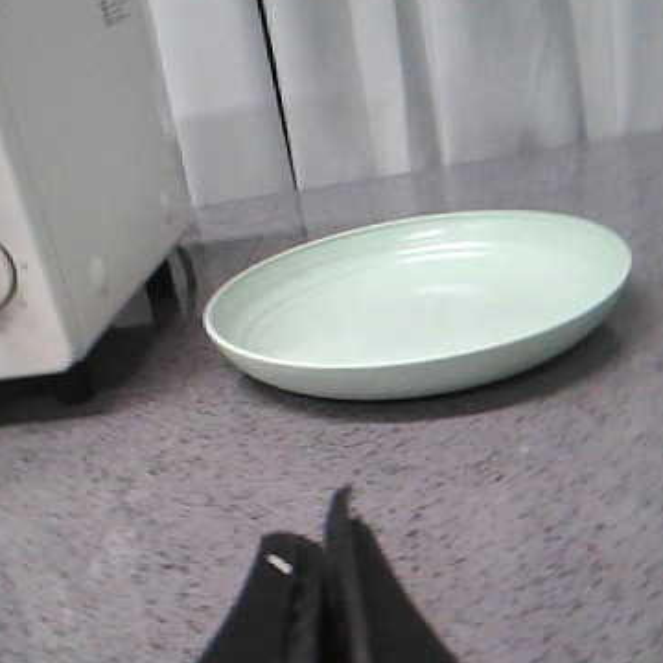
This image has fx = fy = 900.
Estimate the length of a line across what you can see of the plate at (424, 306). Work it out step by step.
True span ≈ 18.4 cm
Opposite edges: (212, 338), (627, 275)
Span in the image = √((627 − 212)² + (338 − 275)²) = 420 px
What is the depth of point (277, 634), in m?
0.086
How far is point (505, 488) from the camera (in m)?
0.302
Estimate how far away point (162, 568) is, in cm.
29.6
